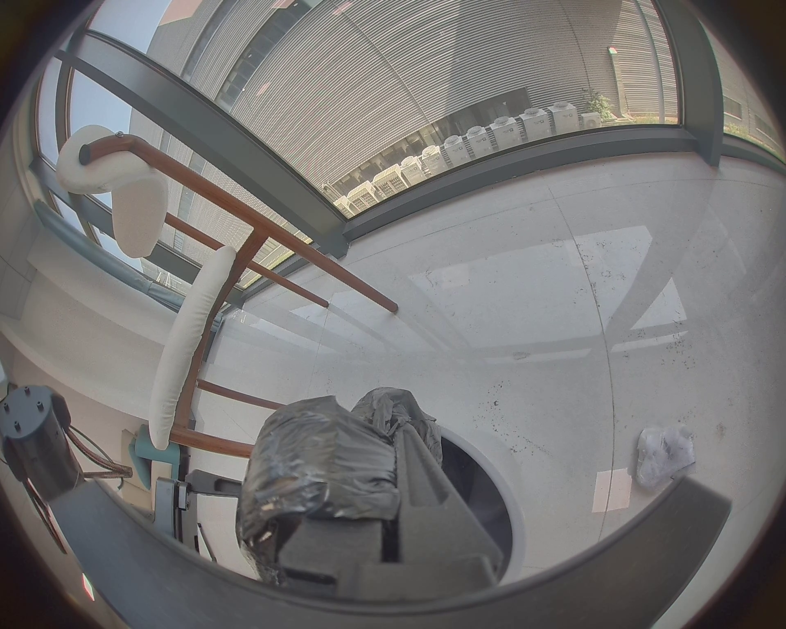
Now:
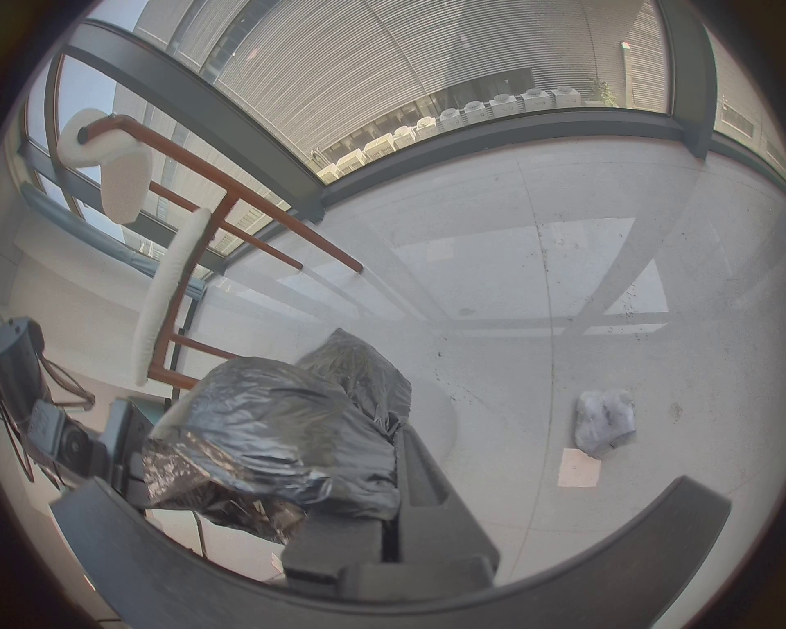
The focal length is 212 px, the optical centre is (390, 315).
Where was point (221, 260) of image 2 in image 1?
[239, 293]
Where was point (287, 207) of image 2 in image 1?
[309, 240]
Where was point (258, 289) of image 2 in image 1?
[280, 325]
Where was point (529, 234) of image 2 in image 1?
[575, 266]
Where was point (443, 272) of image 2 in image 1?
[489, 311]
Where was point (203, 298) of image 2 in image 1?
[221, 330]
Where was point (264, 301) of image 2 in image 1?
[287, 338]
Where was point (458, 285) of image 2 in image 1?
[508, 325]
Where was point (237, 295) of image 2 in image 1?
[256, 328]
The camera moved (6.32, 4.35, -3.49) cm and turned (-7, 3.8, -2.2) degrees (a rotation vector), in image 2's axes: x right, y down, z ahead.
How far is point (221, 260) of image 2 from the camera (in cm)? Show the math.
Match in image 1: (239, 293)
Lens distortion: too large to triangulate
Depth by eye ≈ 153.2 cm
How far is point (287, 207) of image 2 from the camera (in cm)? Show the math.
Match in image 1: (309, 240)
Lens distortion: too large to triangulate
Depth by eye ≈ 101.0 cm
